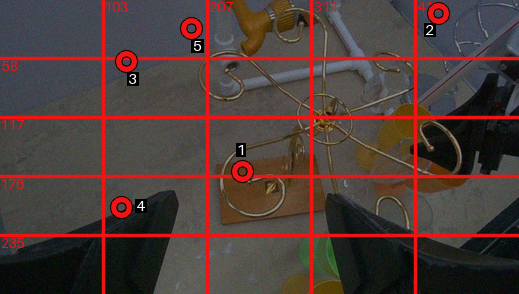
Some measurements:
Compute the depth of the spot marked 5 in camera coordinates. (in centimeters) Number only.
59.8
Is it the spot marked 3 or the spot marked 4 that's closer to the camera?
spot marked 4
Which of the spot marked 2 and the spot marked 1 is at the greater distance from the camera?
spot marked 2
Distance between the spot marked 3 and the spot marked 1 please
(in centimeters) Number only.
35.5
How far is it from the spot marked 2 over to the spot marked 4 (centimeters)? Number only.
98.4
